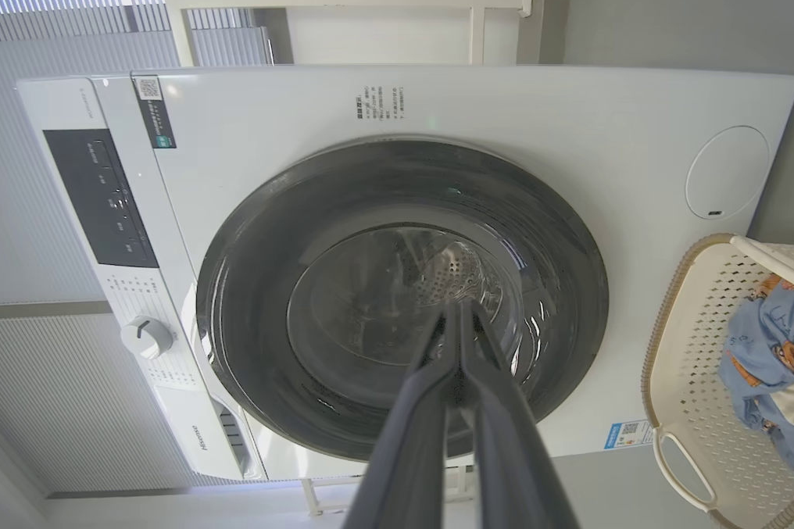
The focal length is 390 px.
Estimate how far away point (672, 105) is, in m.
0.39
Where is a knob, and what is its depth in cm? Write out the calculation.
Pixel: (147, 336)
Opposite edges: (133, 318), (160, 356)
Size in the image = √((160 - 133)² + (356 - 318)²) = 47 px
Physical size ≈ 5.2 cm
Distance = focal length × physical size / size in the image = 390 × 5.2 / 47 = 43.1 cm
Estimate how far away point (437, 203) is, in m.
0.39
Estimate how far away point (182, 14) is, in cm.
102.1
